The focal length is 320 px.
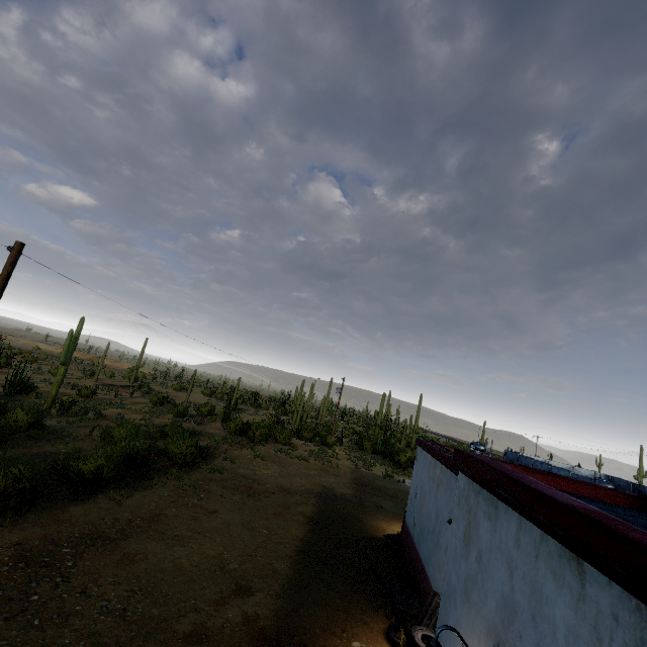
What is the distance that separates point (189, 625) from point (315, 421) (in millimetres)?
67610

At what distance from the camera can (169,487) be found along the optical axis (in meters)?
14.3

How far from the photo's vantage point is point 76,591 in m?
7.13

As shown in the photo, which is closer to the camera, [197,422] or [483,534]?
[483,534]

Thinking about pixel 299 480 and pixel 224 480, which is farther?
pixel 299 480

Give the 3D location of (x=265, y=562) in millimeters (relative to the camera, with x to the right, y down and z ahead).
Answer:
(-1774, 7298, 9875)

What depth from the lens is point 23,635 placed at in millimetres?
5805

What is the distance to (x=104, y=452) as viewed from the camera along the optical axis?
12.6 meters

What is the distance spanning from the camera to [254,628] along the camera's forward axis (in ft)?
23.6

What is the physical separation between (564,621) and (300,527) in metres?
12.6

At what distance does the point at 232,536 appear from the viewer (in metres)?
10.9

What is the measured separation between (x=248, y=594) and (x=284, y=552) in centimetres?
274

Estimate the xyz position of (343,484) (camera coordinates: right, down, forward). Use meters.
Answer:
(1.33, 10.88, 21.83)

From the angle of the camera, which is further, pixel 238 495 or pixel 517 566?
pixel 238 495

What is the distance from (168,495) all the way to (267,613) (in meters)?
7.53

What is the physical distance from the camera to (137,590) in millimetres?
7496

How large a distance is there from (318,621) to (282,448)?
73.0ft

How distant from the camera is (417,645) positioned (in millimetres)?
6582

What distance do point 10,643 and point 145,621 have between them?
2.14 meters

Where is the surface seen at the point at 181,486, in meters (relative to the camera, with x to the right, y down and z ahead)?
(-6.50, 7.48, 14.81)

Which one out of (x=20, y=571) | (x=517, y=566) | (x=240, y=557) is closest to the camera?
(x=517, y=566)

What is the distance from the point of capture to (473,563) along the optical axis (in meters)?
3.47

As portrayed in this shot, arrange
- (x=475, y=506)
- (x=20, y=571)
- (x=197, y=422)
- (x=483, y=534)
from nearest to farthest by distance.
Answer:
(x=483, y=534) → (x=475, y=506) → (x=20, y=571) → (x=197, y=422)
